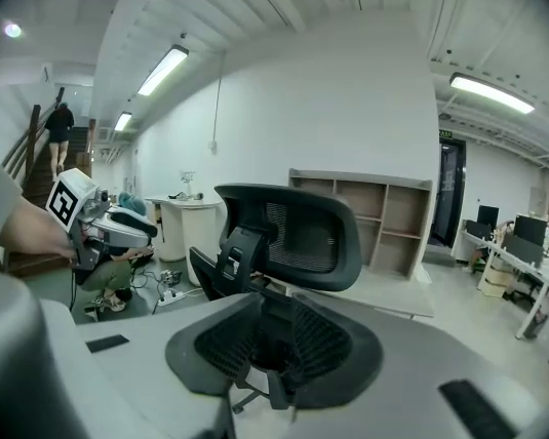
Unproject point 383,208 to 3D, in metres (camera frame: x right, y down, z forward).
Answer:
(0.654, -0.065, 0.823)

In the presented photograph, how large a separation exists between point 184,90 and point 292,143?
2320 millimetres

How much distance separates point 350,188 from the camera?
0.956 metres

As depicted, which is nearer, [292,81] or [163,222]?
[292,81]

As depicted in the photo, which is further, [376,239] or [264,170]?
[264,170]

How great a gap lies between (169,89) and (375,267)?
410.9 centimetres

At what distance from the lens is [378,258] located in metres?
0.928

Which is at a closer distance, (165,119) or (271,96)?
(271,96)

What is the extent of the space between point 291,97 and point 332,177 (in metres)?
0.798

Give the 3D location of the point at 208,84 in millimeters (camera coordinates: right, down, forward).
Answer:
(-862, -1790, 1571)

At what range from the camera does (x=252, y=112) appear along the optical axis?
51.20 inches

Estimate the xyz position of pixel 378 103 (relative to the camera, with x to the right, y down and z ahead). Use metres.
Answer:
(0.709, -0.795, 0.793)

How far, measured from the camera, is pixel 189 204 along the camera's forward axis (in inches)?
46.66

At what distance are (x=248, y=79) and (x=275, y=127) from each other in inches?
28.43

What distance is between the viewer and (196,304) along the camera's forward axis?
110.4 centimetres

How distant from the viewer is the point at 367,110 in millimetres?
842

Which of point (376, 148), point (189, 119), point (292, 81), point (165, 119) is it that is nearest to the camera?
point (376, 148)

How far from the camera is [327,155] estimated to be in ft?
3.422

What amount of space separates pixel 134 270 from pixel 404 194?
2.627 m

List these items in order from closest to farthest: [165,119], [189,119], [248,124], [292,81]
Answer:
[292,81] → [248,124] → [189,119] → [165,119]

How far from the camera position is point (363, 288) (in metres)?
0.744

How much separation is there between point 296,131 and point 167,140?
7.890ft

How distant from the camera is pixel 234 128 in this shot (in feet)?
4.710
